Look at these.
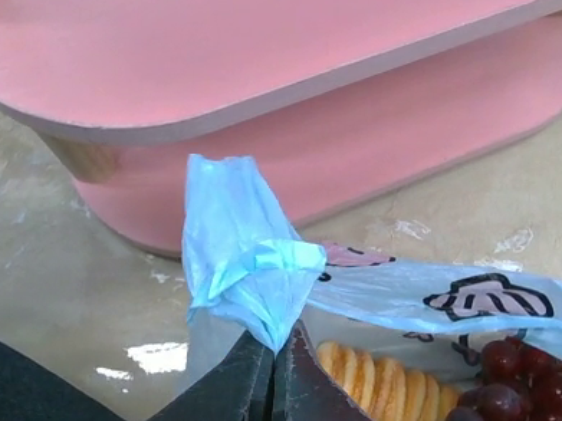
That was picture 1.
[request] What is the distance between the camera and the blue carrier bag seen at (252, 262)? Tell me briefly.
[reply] 13.8 cm, roughly.
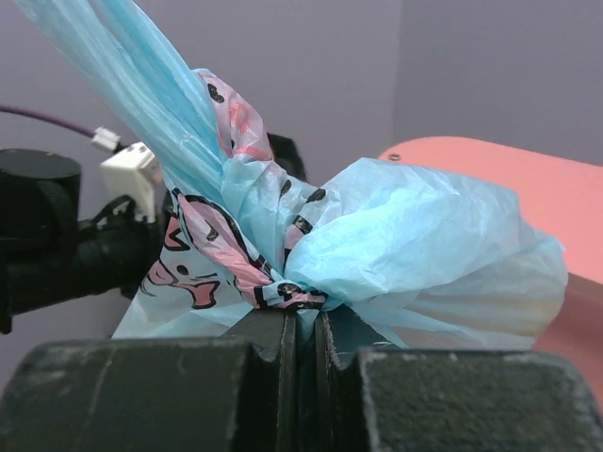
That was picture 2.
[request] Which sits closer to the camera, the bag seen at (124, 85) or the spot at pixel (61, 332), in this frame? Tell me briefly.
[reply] Should be the bag seen at (124, 85).
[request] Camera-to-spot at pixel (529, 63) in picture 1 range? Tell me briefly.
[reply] 40.6 cm.
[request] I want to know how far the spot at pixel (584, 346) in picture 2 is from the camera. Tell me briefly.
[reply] The depth is 41.6 cm.
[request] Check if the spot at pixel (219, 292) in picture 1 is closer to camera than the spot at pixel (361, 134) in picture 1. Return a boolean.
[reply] True
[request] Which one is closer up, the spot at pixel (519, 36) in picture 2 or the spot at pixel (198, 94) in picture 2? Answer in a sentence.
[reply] The spot at pixel (198, 94) in picture 2 is closer to the camera.
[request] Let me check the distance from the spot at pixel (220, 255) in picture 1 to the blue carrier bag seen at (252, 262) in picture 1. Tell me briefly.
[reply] My estimate is 0.8 cm.
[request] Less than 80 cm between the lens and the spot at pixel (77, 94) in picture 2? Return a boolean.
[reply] True
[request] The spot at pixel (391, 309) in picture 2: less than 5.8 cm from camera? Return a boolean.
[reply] False
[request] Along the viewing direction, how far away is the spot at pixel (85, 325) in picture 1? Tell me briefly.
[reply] Maybe 37.2 cm.
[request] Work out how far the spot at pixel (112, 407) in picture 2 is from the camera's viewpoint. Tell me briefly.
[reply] It's about 3.0 cm away.
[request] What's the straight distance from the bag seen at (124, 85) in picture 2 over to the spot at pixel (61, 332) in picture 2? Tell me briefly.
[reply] The distance is about 71.4 cm.
